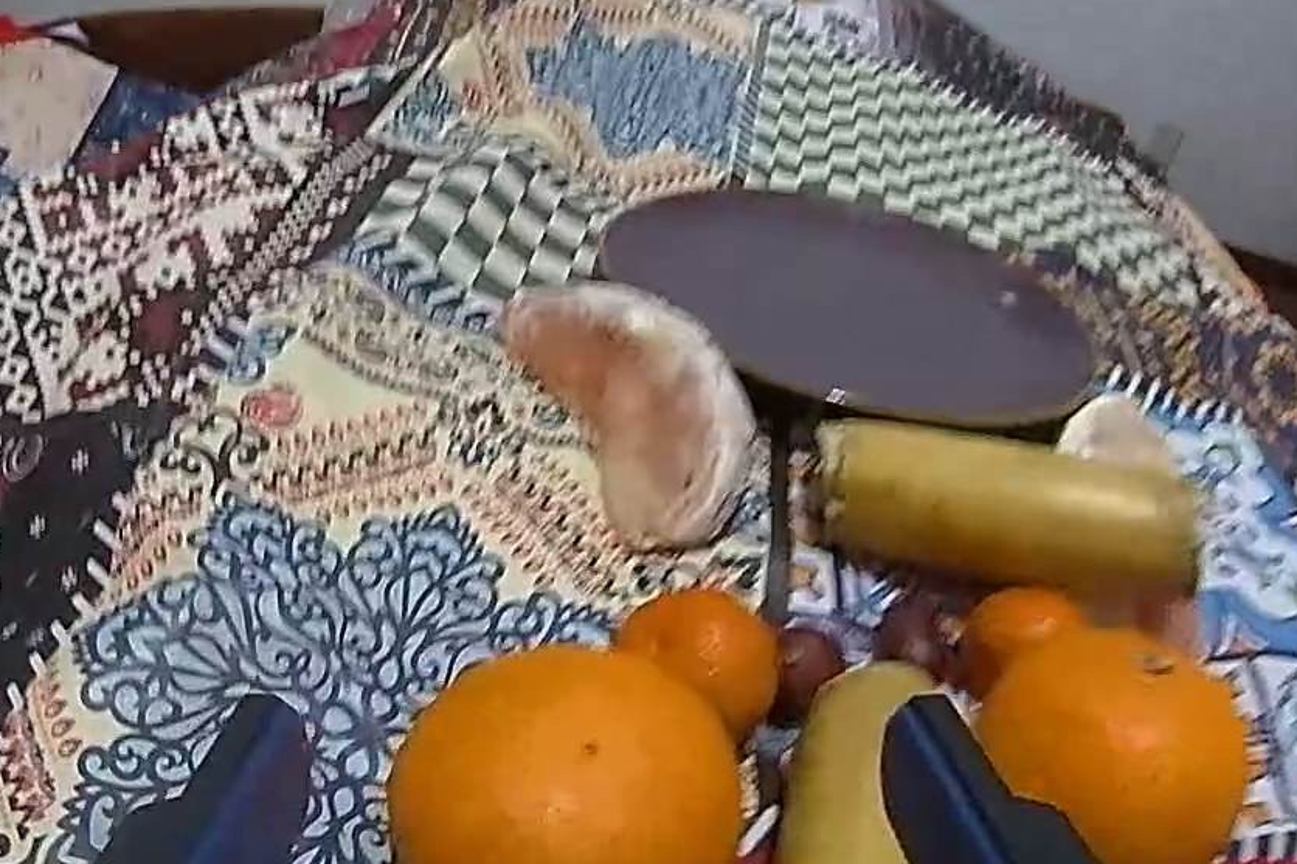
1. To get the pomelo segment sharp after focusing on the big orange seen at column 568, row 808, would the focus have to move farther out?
yes
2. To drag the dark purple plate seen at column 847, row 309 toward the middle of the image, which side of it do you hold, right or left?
left
